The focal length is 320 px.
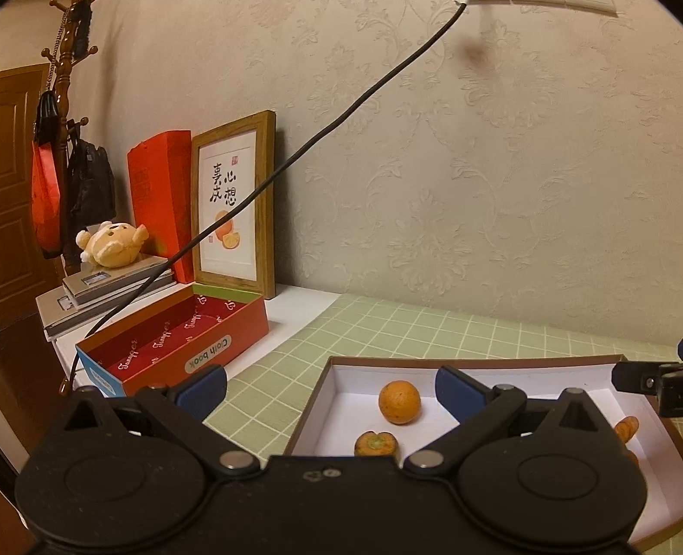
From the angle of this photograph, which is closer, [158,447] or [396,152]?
[158,447]

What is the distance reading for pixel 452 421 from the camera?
0.873ft

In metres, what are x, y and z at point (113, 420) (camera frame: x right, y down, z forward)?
(-0.059, 0.036, 0.062)

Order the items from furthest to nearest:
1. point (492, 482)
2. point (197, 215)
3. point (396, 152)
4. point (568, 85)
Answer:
point (197, 215) → point (396, 152) → point (568, 85) → point (492, 482)

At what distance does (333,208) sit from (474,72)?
12.99 inches

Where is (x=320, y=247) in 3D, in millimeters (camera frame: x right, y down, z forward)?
(-39, -55, 598)

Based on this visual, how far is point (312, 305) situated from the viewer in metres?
0.54

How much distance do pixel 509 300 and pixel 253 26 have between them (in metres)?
0.71

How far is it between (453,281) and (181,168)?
618 mm

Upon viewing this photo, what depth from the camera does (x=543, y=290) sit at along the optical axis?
1.350 feet

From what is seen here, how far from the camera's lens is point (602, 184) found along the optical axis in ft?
1.05

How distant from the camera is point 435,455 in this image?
60mm

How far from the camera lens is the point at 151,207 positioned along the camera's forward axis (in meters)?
0.69

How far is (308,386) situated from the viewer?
0.34 metres

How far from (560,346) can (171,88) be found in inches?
40.18

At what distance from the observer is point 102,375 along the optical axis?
0.908ft

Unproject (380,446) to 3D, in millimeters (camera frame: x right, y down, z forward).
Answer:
(31, 129, 221)

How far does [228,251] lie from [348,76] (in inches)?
15.89

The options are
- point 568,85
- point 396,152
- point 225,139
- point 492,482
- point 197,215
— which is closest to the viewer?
point 492,482

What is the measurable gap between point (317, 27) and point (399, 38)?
0.16m

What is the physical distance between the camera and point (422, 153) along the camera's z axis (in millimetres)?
447

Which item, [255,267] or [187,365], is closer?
[187,365]
